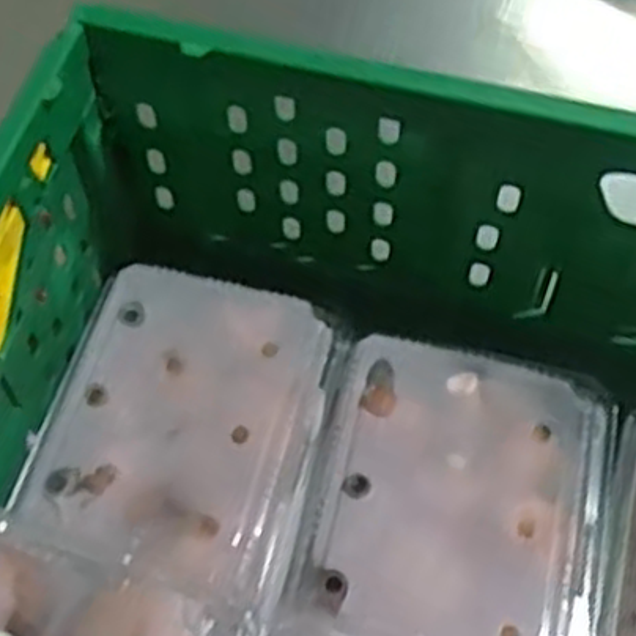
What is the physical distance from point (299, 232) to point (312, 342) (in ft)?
0.219

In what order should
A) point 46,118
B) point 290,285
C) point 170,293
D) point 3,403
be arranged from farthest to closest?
point 290,285, point 170,293, point 3,403, point 46,118

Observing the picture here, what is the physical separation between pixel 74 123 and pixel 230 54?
0.079m

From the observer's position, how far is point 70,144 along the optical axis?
0.447 metres

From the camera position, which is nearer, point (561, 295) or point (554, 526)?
point (554, 526)

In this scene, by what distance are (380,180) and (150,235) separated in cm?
13.8

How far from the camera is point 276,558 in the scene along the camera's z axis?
1.553 feet

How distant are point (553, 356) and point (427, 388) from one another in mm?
81

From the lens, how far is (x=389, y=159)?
46.3cm

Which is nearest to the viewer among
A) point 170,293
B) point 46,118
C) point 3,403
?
point 46,118

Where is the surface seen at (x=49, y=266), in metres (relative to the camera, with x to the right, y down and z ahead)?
(-0.128, -0.024, 0.487)

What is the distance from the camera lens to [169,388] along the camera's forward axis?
0.499 metres

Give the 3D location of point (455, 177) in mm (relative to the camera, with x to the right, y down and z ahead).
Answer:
(59, -62, 453)

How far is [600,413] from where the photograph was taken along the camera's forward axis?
50.3cm

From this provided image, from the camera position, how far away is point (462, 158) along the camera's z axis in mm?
443

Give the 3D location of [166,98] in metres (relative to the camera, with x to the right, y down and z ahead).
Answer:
(-0.070, -0.101, 0.465)

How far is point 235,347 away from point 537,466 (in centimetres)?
15.0

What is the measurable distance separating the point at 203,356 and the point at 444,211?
5.34 inches

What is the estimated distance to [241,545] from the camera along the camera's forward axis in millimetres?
461

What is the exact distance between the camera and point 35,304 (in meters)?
0.482

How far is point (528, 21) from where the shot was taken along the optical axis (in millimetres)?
720

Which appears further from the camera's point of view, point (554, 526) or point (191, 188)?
point (191, 188)
